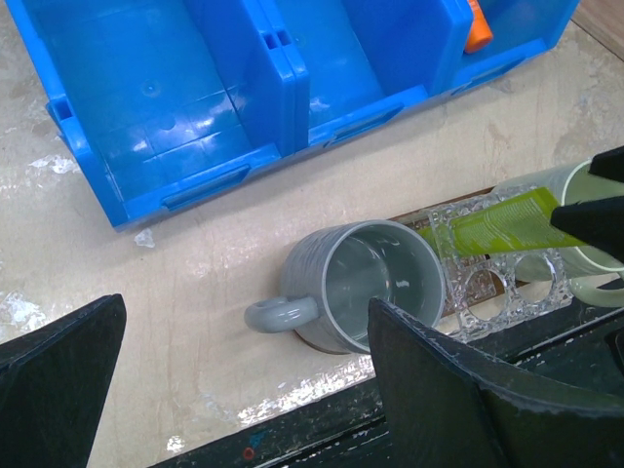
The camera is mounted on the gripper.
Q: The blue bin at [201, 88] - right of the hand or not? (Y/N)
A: N
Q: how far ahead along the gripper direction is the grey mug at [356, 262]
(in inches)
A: 5.6 inches
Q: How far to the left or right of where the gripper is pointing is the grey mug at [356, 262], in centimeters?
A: right 8.4 centimeters
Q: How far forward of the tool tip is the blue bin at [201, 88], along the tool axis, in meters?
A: 0.278 meters
